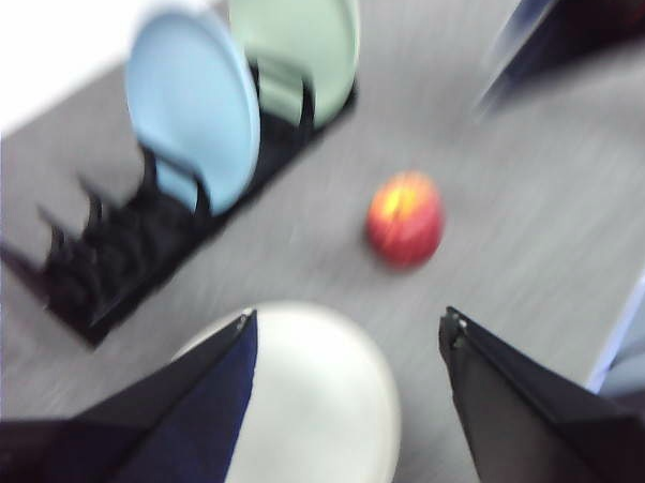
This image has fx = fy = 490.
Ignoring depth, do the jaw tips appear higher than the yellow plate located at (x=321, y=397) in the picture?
Yes.

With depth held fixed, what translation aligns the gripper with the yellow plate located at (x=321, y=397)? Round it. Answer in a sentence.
Move 2 cm left and 20 cm down.

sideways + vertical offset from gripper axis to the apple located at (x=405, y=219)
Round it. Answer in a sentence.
It's 5 cm right and 7 cm down.

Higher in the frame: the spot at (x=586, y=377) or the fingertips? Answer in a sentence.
In the frame, the fingertips appear higher than the spot at (x=586, y=377).

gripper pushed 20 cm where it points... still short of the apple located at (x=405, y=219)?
yes

